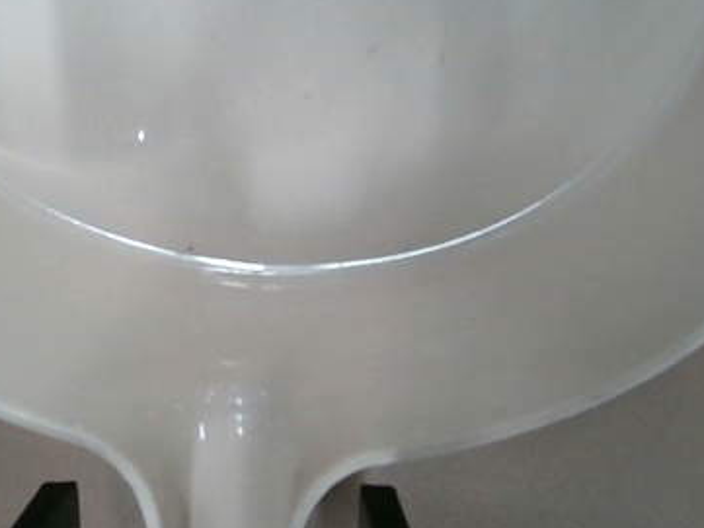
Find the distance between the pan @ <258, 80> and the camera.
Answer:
16.9 cm.
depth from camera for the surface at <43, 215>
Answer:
17.5 cm.
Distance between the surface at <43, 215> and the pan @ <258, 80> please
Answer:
6.1 cm.
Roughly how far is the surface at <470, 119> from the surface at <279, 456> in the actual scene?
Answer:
8.5 cm.
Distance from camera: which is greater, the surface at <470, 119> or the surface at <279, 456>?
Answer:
The surface at <470, 119>.
